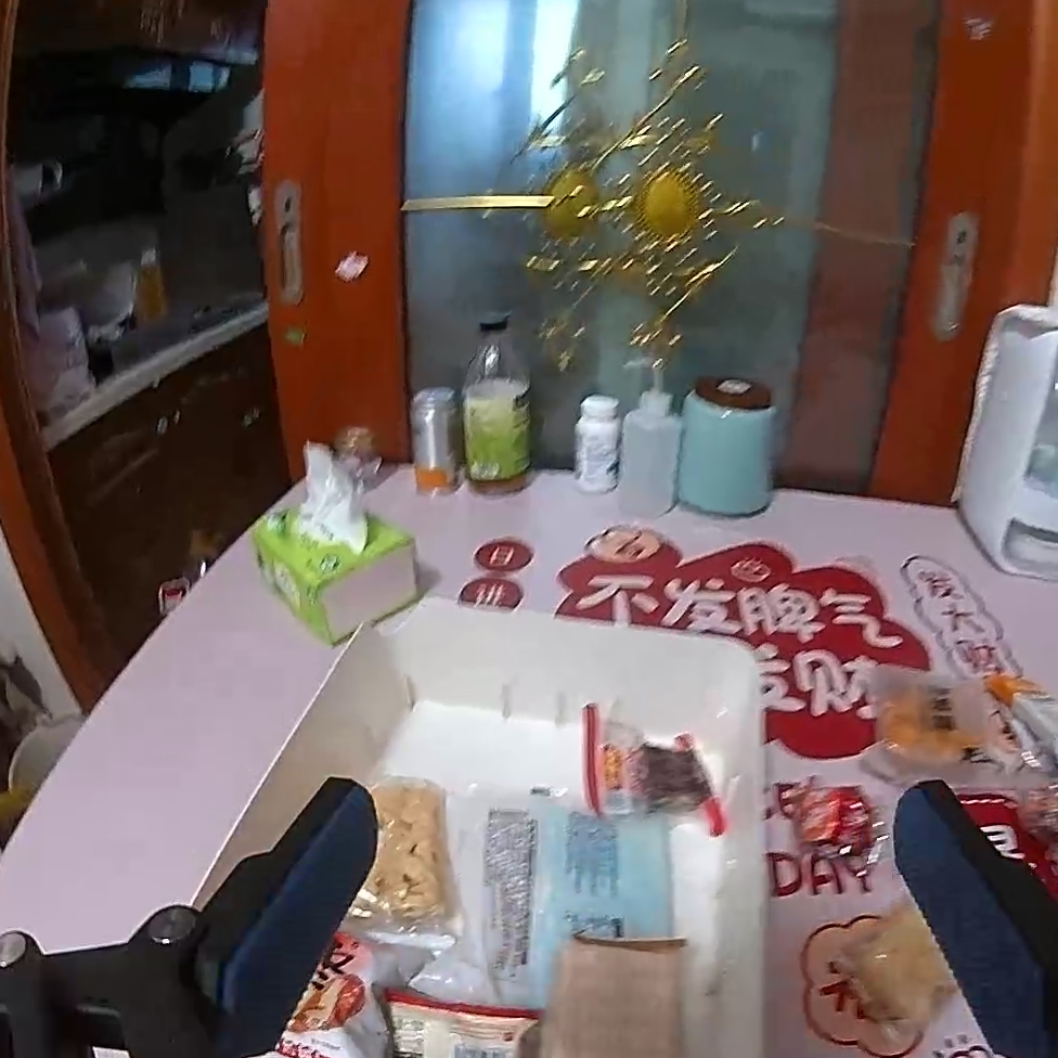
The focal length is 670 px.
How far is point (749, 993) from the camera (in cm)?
22.5
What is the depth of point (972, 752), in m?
0.372
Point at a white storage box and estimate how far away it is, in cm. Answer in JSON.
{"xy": [466, 698], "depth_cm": 42.2}
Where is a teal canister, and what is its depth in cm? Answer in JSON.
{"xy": [725, 414], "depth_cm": 62.4}
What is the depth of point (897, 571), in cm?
62.5
